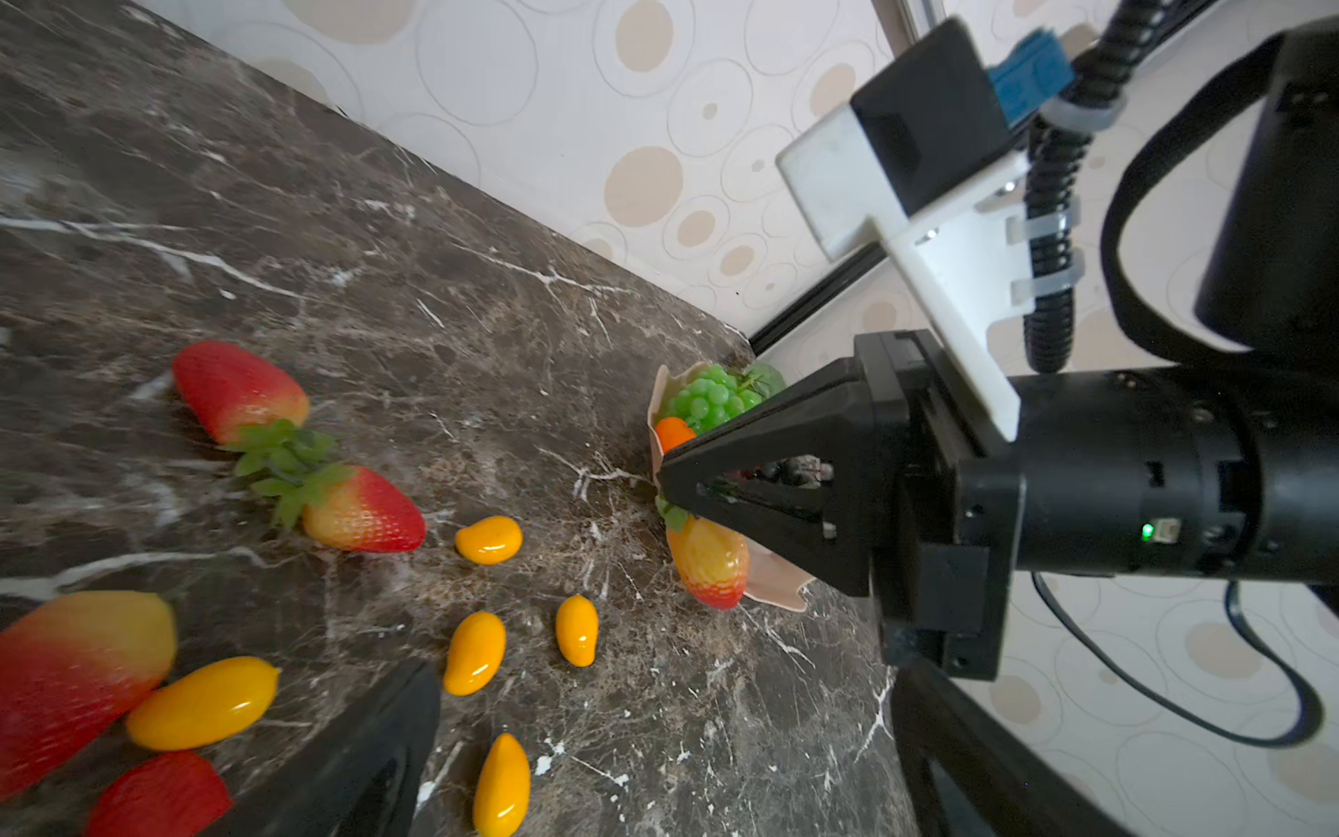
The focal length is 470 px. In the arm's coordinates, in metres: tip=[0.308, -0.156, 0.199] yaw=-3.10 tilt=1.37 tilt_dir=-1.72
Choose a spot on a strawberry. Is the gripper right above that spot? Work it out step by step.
Strawberry: pixel (169, 797)
Where the gripper would land: (329, 831)
Error right in the picture ≈ -0.056 m
Error up in the picture ≈ 0.000 m
Picture right, in the arm's axes = (cos(yaw), sin(yaw)) = (cos(-3.10), sin(-3.10)) = (-0.999, -0.042)
Picture up, in the arm's axes = (-sin(yaw), cos(yaw)) = (0.042, -0.999)
Move = error right × picture right + error up × picture up = -0.056 × (-0.999, -0.042) + 0.000 × (0.042, -0.999) = (0.056, 0.002) m
Target = tip + move = (0.308, -0.156) + (0.056, 0.002) = (0.364, -0.154) m
Distance to move = √(0.056² + 0.002²) = 0.056 m
Lined up (within 0.02 m)? 0.056 ≥ 0.02, so no
